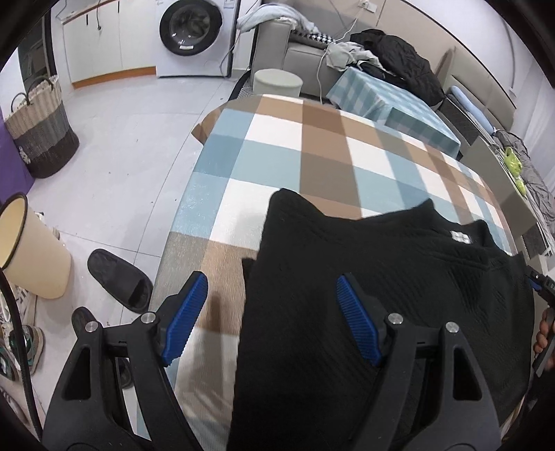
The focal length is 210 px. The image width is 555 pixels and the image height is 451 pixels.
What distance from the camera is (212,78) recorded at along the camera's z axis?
1.47 metres

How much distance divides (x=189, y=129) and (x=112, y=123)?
24.54 inches

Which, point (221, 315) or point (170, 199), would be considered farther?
point (170, 199)

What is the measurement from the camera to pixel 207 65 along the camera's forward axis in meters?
1.34

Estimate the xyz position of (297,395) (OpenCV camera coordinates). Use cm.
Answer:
(1.3, 11.0, 10.6)

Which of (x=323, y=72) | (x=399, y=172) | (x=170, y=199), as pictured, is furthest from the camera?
(x=323, y=72)

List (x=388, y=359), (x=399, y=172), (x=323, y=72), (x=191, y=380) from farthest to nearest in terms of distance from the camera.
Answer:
1. (x=323, y=72)
2. (x=399, y=172)
3. (x=191, y=380)
4. (x=388, y=359)

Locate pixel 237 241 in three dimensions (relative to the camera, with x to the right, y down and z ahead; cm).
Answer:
(-3.3, 1.3, 17.5)

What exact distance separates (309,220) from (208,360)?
13.3cm

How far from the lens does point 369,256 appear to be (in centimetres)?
17.4

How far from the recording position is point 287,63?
3.785 feet

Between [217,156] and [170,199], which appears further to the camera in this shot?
[170,199]

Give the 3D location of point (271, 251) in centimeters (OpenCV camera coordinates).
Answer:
(-0.4, 1.9, 15.5)

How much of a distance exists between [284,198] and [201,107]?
1358mm

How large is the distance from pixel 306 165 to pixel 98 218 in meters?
0.90

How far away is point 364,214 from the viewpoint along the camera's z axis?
218 mm

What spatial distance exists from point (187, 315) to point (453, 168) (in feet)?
1.74

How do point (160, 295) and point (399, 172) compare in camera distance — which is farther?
point (399, 172)

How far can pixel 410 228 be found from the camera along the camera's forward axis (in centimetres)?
20.2

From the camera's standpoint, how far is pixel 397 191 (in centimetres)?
24.9

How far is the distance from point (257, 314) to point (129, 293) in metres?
0.61

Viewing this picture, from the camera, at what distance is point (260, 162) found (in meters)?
0.23

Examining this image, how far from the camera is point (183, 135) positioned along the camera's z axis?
3.331ft
